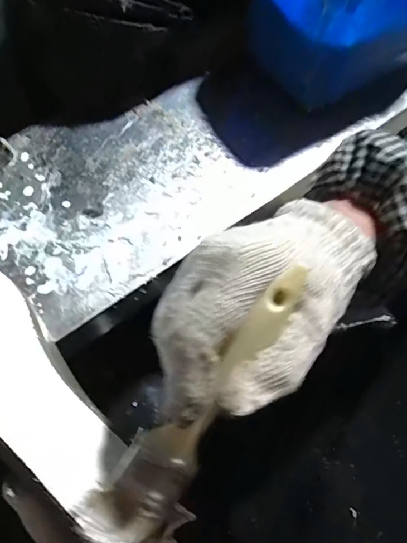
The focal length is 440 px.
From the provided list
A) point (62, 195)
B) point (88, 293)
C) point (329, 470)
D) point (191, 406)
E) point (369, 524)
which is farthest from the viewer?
point (62, 195)

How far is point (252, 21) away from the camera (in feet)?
1.571

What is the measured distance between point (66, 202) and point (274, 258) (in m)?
0.274

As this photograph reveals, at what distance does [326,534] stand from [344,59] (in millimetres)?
403

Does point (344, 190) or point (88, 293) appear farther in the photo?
point (88, 293)

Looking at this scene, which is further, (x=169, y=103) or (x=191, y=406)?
(x=169, y=103)

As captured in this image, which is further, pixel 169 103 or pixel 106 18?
pixel 169 103

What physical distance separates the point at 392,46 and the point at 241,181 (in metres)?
0.198

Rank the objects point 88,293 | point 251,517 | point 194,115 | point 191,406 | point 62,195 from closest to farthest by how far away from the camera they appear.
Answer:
point 191,406 → point 251,517 → point 88,293 → point 62,195 → point 194,115

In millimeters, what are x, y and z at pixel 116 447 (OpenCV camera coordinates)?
(-56, 112, 258)

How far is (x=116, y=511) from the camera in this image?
0.733 ft

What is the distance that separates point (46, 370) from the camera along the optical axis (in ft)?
0.919

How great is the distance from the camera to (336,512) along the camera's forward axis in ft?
0.759

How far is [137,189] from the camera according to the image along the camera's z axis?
43.0 cm

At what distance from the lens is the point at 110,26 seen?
427mm

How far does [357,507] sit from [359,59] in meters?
0.395

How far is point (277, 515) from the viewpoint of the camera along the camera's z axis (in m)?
0.264

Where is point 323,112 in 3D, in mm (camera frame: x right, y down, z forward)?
(128, -171, 538)

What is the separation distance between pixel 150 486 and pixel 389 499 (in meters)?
0.122

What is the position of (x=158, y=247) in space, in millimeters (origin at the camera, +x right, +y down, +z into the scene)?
(-44, -19, 403)

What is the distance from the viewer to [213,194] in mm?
437

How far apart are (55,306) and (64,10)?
0.894 ft

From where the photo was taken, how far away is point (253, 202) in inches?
17.19
